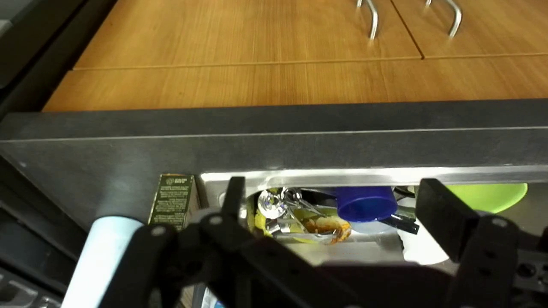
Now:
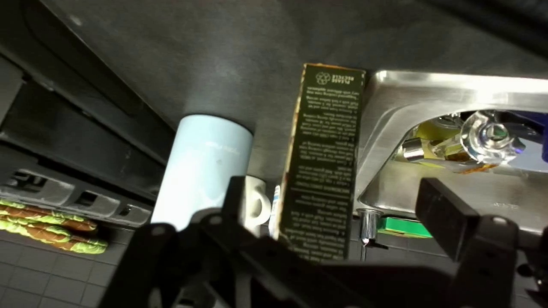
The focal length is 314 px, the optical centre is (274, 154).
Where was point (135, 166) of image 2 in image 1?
[54, 262]
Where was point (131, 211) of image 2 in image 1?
[45, 303]
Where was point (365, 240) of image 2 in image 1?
out of view
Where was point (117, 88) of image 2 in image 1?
[44, 203]
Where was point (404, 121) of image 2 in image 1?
hidden
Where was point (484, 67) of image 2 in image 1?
[246, 168]
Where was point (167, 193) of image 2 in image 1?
[78, 275]
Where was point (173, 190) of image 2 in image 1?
[82, 272]
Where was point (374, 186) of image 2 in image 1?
hidden
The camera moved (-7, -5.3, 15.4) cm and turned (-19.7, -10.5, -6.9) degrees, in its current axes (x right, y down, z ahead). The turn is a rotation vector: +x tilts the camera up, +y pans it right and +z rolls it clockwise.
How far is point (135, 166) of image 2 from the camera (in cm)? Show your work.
Same point in image 1: (54, 262)
Lens distortion: small
With the camera's turn undone = (54, 262) rotated by (19.7, 10.5, 6.9) degrees = (134, 125)
Disparity in y = 125 − 166 = -41 px
Pixels from centre = 125 − 154 = -29 px
Depth = (focal length × move down − pixels from centre × move ahead) ÷ disparity = (314 × (-5.3) − (-29) × 15.4) ÷ (-41) = (-1664.2 − (-446.6)) ÷ (-41) = -1217.6 ÷ (-41) = 29.7 cm
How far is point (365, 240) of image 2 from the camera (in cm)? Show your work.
Same point in image 1: out of view, so can't triangulate
Depth ≈ 54.3 cm
